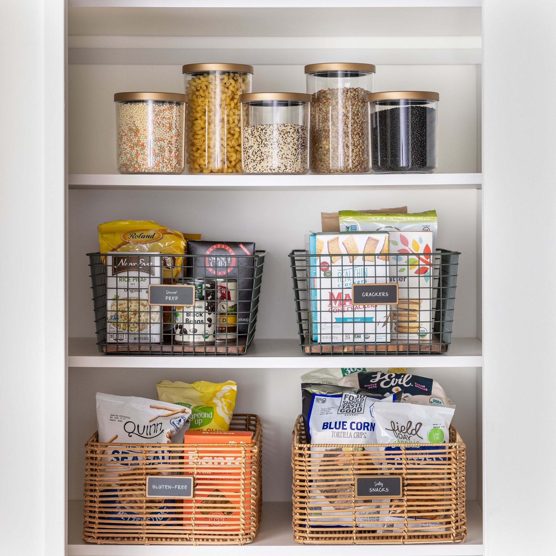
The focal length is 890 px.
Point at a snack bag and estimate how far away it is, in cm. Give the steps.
Position in the image: (124, 458)
Edges: (130, 521), (141, 397)
Size in pixels = √((141 − 130)² + (521 − 397)²) = 124 px
True size ≈ 22.1 cm
Distance = focal length × true size / size in pixels = 890 × 22.1 / 124 = 158.6 cm
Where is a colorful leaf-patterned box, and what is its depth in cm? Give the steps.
Position in the image: (412, 284)
Edges: (411, 232), (413, 339)
Size in pixels = √((413 − 411)² + (339 − 232)²) = 107 px
True size ≈ 18.8 cm
Distance = focal length × true size / size in pixels = 890 × 18.8 / 107 = 156.4 cm
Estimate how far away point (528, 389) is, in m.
1.429
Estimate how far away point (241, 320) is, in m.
1.605
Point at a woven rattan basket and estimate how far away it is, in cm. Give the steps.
Position in the image: (176, 516)
Edges: (84, 500), (259, 483)
Size in pixels = √((259 − 84)² + (500 − 483)²) = 176 px
True size ≈ 30.2 cm
Distance = focal length × true size / size in pixels = 890 × 30.2 / 176 = 152.7 cm
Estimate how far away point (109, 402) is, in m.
1.606
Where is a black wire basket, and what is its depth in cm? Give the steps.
Position in the image: (176, 322)
Edges: (94, 302), (257, 304)
Size in pixels = √((257 − 94)² + (304 − 302)²) = 163 px
True size ≈ 28.8 cm
Distance = focal length × true size / size in pixels = 890 × 28.8 / 163 = 157.3 cm
